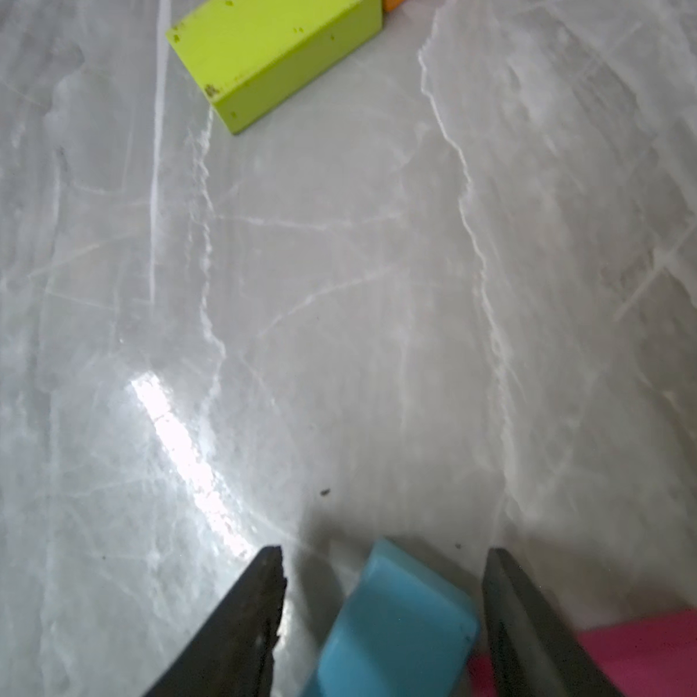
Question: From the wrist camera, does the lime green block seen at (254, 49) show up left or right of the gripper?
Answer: Easy: left.

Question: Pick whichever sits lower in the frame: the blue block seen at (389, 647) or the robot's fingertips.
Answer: In the frame, the blue block seen at (389, 647) appears lower than the robot's fingertips.

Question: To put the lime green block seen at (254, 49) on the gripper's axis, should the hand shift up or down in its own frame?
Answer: Shift up.

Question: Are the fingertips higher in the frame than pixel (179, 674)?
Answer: Yes.

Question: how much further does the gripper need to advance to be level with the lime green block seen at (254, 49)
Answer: Estimated 7.7 centimeters.

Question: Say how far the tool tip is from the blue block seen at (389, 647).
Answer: 1.4 centimeters in a straight line.

